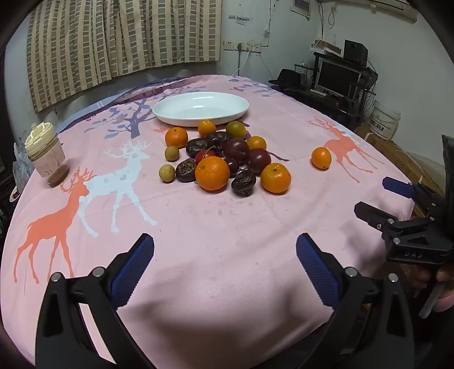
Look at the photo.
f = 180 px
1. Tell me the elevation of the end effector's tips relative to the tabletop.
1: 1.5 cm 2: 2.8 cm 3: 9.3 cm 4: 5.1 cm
4: 5.1 cm
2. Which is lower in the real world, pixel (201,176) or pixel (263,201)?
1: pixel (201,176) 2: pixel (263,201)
2: pixel (263,201)
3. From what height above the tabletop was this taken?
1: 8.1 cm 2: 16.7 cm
2: 16.7 cm
